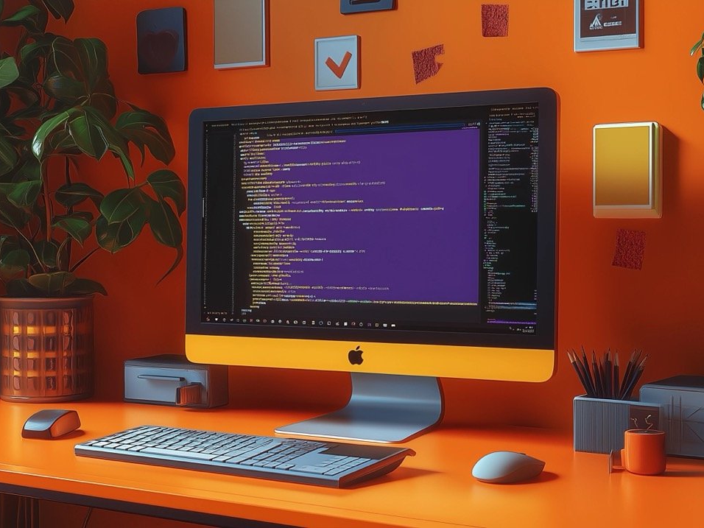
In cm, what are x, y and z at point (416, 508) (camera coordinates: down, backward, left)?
(27, -101, -7)

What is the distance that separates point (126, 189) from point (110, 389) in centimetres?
57

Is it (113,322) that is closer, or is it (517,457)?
(517,457)

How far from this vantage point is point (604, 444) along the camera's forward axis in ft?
4.31

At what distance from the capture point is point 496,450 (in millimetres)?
1363

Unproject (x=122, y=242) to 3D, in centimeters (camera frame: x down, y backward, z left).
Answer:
(-4, -172, 44)

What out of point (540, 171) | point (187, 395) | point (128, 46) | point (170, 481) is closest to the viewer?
point (170, 481)

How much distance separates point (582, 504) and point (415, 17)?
1.02 metres

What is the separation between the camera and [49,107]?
76.8 inches

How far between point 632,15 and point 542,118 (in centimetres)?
31

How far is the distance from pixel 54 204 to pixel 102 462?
1000 mm

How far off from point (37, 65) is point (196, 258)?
2.04ft

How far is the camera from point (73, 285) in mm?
1891

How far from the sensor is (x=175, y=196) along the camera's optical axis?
1.81 metres

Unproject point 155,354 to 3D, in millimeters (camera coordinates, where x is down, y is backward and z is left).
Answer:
(202, -2013, 437)

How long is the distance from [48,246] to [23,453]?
0.63 metres

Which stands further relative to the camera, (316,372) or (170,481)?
(316,372)

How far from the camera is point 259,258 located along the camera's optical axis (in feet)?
5.16

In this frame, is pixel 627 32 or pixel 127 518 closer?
pixel 627 32

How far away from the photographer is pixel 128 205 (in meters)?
1.69

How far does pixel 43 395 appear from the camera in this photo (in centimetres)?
179

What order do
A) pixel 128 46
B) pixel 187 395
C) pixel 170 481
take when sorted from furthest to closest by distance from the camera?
pixel 128 46 > pixel 187 395 > pixel 170 481

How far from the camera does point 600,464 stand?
49.3 inches
